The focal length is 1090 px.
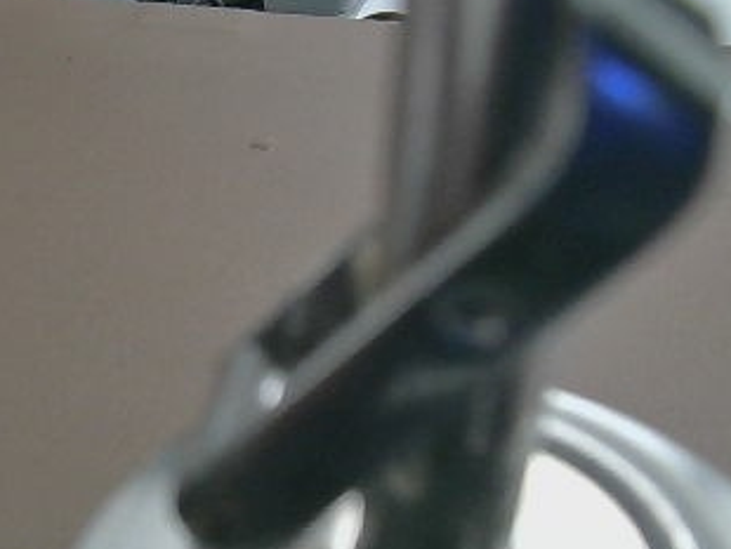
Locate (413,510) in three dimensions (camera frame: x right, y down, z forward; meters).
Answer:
(0.005, 0.026, 0.120)

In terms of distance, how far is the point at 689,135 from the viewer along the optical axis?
0.313ft

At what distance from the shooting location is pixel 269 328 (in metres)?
0.137

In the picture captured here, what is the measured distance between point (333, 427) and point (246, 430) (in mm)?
12

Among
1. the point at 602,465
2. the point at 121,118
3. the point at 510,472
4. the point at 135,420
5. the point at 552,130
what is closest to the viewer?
the point at 552,130

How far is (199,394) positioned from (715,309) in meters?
0.191

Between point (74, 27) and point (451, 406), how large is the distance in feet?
1.680

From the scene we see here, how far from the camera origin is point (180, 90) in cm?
52.4

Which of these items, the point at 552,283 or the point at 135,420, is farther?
the point at 135,420

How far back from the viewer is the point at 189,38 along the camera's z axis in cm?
57.4

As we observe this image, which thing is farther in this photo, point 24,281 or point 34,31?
point 34,31

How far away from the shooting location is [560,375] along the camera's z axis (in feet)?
1.211

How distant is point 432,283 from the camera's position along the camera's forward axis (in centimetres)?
10.4

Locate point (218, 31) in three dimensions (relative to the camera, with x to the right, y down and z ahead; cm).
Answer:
(-7.8, -12.8, 58.5)

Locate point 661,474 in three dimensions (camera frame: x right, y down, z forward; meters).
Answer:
(0.039, 0.027, 0.146)

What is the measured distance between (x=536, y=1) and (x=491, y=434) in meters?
0.043

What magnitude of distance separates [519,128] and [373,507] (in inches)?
1.87

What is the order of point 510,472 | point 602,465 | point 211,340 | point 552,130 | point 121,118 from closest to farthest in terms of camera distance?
point 552,130, point 510,472, point 602,465, point 211,340, point 121,118

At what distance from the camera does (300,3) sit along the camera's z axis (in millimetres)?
843

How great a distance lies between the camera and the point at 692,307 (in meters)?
0.408

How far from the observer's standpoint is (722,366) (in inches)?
14.96

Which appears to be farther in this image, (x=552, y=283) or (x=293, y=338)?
(x=293, y=338)
